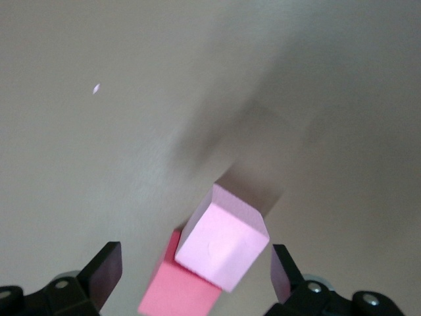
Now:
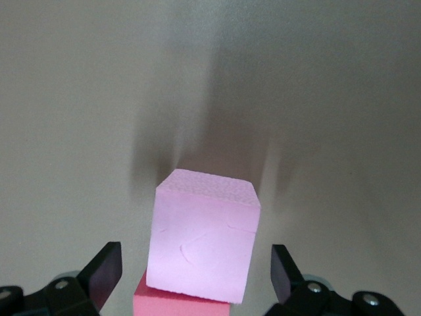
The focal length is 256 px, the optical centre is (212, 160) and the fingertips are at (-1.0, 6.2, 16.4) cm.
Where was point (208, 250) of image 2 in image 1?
[225, 252]
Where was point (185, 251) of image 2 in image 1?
[210, 247]
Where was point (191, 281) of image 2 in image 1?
[205, 268]
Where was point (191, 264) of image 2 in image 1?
[210, 257]
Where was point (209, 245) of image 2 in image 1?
[227, 250]
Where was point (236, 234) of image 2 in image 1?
[247, 249]
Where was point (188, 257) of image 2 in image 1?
[210, 251]
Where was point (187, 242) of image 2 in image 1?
[213, 242]
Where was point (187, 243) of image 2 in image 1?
[213, 242]
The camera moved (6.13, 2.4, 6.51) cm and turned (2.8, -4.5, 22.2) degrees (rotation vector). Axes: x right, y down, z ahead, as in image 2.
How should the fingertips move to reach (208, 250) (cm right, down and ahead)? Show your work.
Match in image 1: (225, 252)
Lens distortion: small
Without the rotation = (225, 252) rotated by (-2.8, 4.5, -22.2) degrees = (283, 251)
Parallax in x = 283 - 208 = 75 px
Pixels from centre = 283 - 212 = 71 px
Depth = (focal length * move right - pixels from centre * move ahead) / parallax = (256 * 6.13 - 71 * 6.51) / 75 = (1569.28 - 462.21) / 75 = 1107.07 / 75 = 14.8 cm
Right of the camera = (x - centre x) * depth / focal length = (208 - 212) * 14.8 / 256 = -0.2 cm
Down from the camera = (y - centre y) * depth / focal length = (250 - 160) * 14.8 / 256 = 5.2 cm
From the fingertips = (right, down, depth) - fingertips = (-0.2, 5.2, 14.8) - (-1.0, 6.2, 16.4) = (0.8, -1.0, -1.6) cm
Is that point where the fingertips would close? maybe
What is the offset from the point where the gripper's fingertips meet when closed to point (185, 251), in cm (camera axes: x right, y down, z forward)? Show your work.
Match in image 1: (210, 247)
Lens distortion: small
Without the rotation = (210, 247) rotated by (-2.8, 4.5, -22.2) degrees = (266, 252)
Parallax in x = 266 - 185 = 81 px
Pixels from centre = 266 - 212 = 54 px
Depth = (focal length * move right - pixels from centre * move ahead) / parallax = (256 * 6.13 - 54 * 6.51) / 81 = (1569.28 - 351.54) / 81 = 1217.74 / 81 = 15.0 cm
Right of the camera = (x - centre x) * depth / focal length = (185 - 212) * 15.0 / 256 = -1.6 cm
Down from the camera = (y - centre y) * depth / focal length = (251 - 160) * 15.0 / 256 = 5.3 cm
From the fingertips = (right, down, depth) - fingertips = (-1.6, 5.3, 15.0) - (-1.0, 6.2, 16.4) = (-0.6, -0.9, -1.4) cm
Is that point where the fingertips would close? yes
